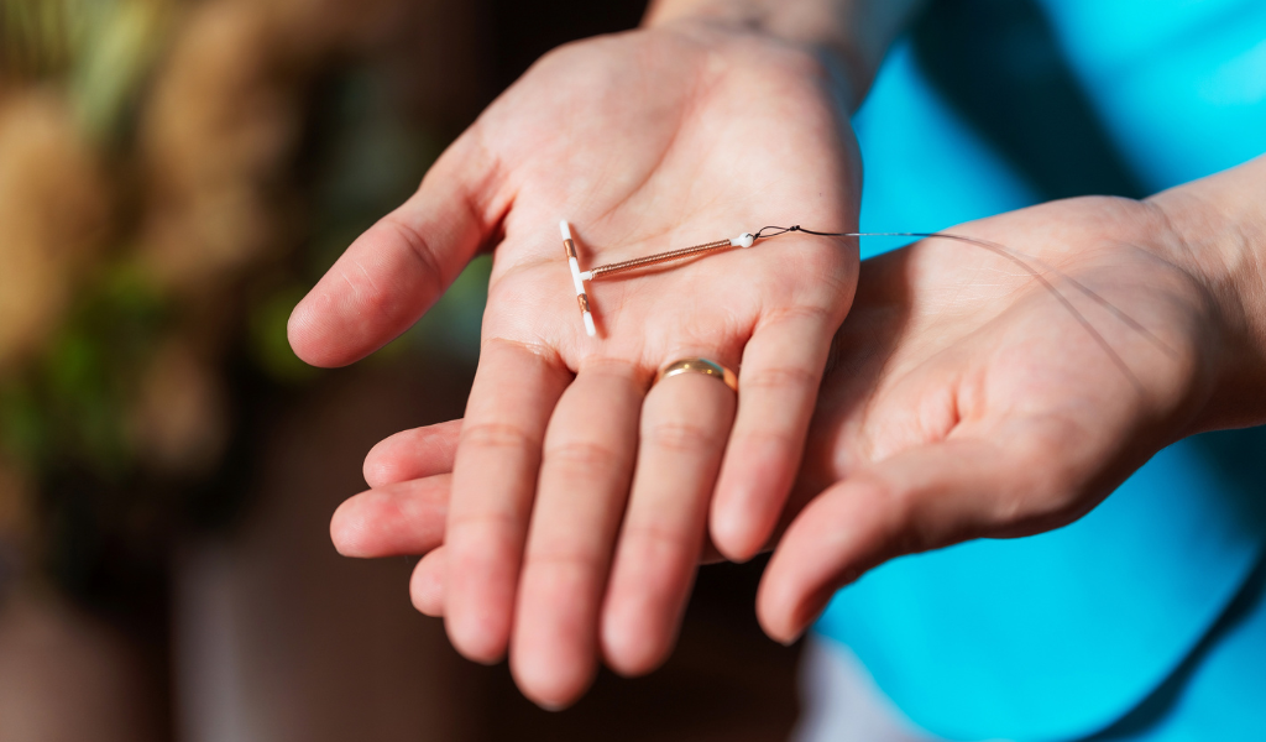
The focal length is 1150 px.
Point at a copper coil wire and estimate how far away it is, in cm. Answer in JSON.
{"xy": [662, 259], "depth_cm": 27.5}
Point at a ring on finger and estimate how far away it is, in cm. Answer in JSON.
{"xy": [699, 369], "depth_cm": 24.2}
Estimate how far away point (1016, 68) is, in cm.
34.5
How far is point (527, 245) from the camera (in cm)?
28.7
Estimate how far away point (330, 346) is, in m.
0.262
